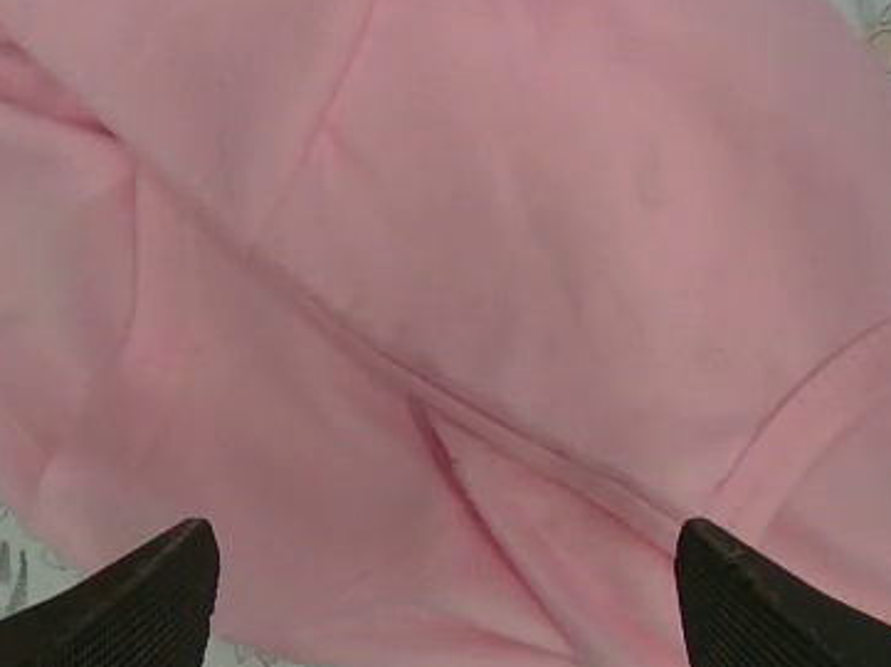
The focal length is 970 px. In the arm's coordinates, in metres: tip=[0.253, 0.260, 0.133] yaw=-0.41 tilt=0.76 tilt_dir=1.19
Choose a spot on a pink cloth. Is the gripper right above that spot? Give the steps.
Pink cloth: pixel (393, 196)
Going straight down, the gripper lands at: (460, 451)
Offset right in the picture ≈ -0.015 m
Offset up in the picture ≈ 0.063 m
Picture right, in the arm's axes = (cos(yaw), sin(yaw)) = (cos(-0.41), sin(-0.41)) = (0.917, -0.399)
Picture up, in the arm's axes = (-sin(yaw), cos(yaw)) = (0.399, 0.917)
Move = offset right * picture right + offset up * picture up = -0.015 * (0.917, -0.399) + 0.063 * (0.399, 0.917) = (0.011, 0.064) m
Target = tip + move = (0.253, 0.260) + (0.011, 0.064) = (0.264, 0.324) m
Length of the move = sqrt(0.011^2 + 0.064^2) = 0.065 m
Lined up (within 0.02 m)? 0.065 >= 0.02, so no
